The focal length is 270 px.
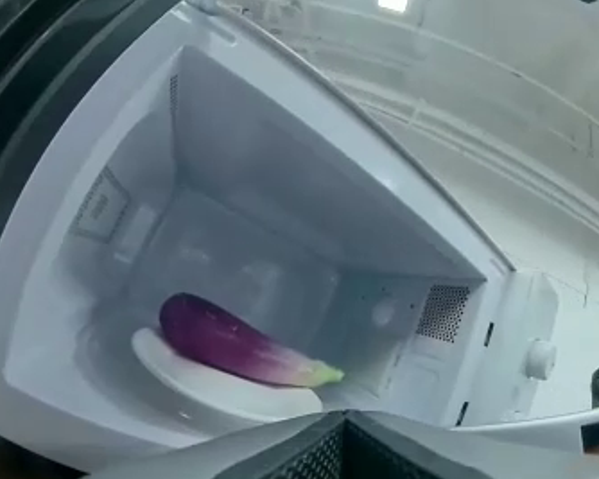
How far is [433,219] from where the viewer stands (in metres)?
0.17

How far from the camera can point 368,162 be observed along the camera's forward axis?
0.16 metres

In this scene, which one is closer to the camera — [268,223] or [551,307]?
[551,307]

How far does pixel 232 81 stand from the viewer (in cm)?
13.6

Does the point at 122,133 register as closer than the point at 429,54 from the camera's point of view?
Yes

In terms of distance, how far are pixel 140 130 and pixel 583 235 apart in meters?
3.72

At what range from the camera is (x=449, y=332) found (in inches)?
8.19

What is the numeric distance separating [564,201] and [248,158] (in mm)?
2905

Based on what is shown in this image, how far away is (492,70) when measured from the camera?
1.82 meters

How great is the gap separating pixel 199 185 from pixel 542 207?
323.8cm

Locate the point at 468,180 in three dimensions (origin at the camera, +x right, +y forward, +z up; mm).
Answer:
(1638, 2335, 629)

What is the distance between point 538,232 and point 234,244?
3.01 metres

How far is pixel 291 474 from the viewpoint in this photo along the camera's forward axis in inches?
2.39

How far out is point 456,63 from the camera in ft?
6.47

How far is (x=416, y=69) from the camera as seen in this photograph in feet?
7.29

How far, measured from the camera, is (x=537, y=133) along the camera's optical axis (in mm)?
1967

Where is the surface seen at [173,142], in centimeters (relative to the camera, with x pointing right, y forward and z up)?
(-10.5, 21.7, 8.0)

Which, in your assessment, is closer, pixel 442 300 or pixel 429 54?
pixel 442 300

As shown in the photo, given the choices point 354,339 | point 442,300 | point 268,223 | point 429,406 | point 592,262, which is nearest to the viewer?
point 429,406

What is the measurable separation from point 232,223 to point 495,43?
3.00 meters

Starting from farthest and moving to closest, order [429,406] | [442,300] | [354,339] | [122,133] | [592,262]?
1. [592,262]
2. [354,339]
3. [442,300]
4. [429,406]
5. [122,133]

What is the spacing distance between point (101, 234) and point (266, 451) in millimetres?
253

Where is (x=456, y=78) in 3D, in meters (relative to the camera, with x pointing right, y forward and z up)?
(1.369, 2.080, 1.546)
